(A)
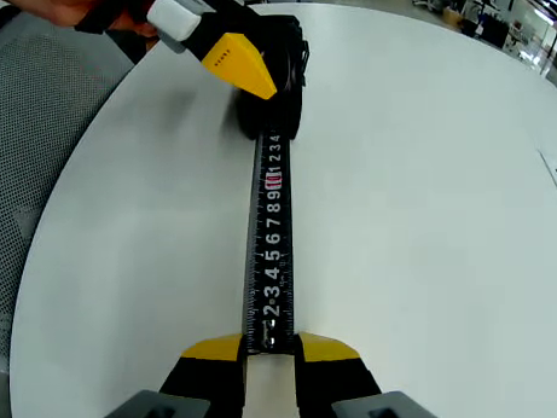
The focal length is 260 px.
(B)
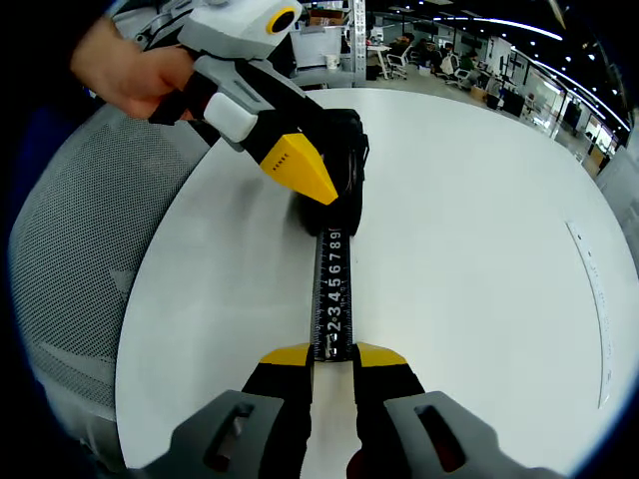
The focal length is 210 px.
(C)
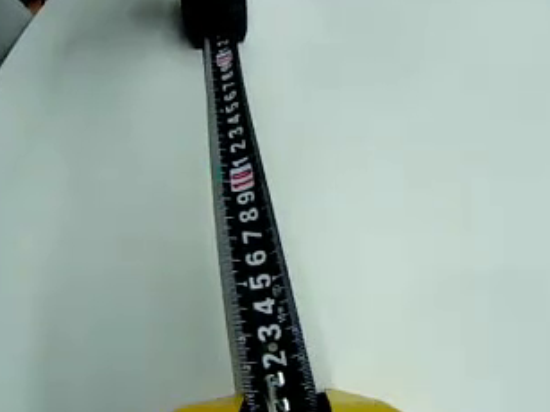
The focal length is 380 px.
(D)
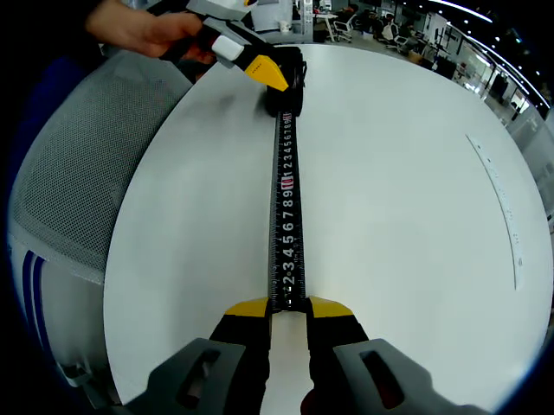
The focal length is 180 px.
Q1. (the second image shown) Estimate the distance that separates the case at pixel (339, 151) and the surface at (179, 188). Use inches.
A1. about 10.9in

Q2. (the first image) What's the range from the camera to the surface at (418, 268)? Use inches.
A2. about 5.7in

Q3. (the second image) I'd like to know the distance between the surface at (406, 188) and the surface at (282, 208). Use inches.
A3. about 5.0in

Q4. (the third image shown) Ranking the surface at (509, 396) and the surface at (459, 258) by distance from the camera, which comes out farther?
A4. the surface at (459, 258)

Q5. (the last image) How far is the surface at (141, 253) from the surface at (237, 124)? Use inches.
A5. about 7.8in

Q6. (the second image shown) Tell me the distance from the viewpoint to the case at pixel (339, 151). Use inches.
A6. about 5.0in

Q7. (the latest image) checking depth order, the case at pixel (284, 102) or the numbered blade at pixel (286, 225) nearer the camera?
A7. the numbered blade

